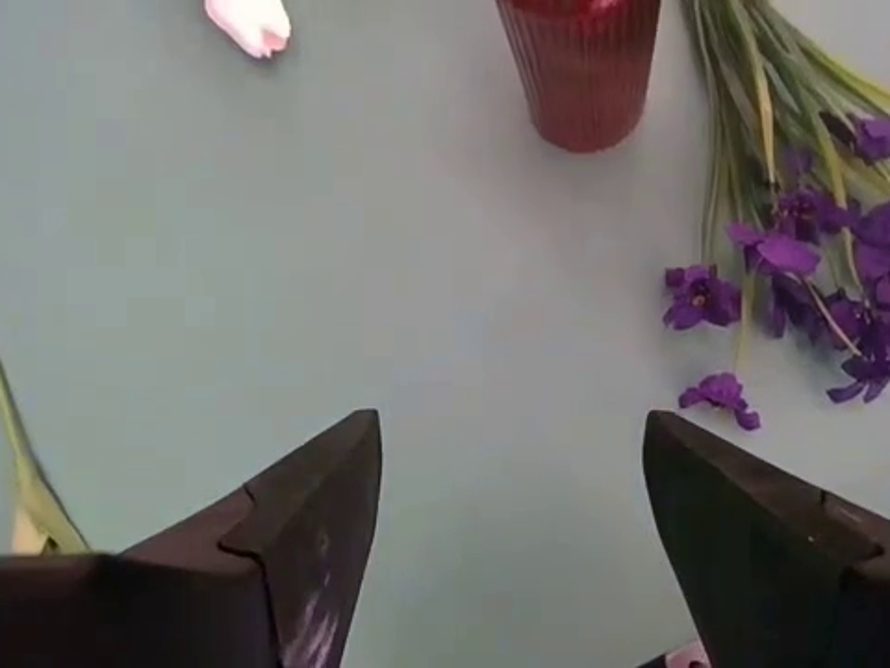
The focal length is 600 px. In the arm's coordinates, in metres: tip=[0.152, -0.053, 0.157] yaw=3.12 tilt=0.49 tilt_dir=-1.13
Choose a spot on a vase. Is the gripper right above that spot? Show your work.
Vase: at (583, 39)
Going straight down, the gripper lands at: (569, 408)
Offset right in the image ≈ 0.011 m
Offset up in the image ≈ 0.110 m
Image right, in the arm's axes = (cos(yaw), sin(yaw)) = (cos(3.12), sin(3.12)) = (-1.000, 0.022)
Image up, in the arm's axes = (-sin(yaw), cos(yaw)) = (-0.022, -1.000)
Move = offset right · image right + offset up · image up = 0.011 · (-1.000, 0.022) + 0.110 · (-0.022, -1.000) = (-0.013, -0.110) m
Target = tip + move = (0.152, -0.053) + (-0.013, -0.110) = (0.139, -0.163) m
Distance to move = √((-0.013)² + (-0.110)²) = 0.111 m
Lined up (within 0.02 m)? 0.111 ≥ 0.02, so no
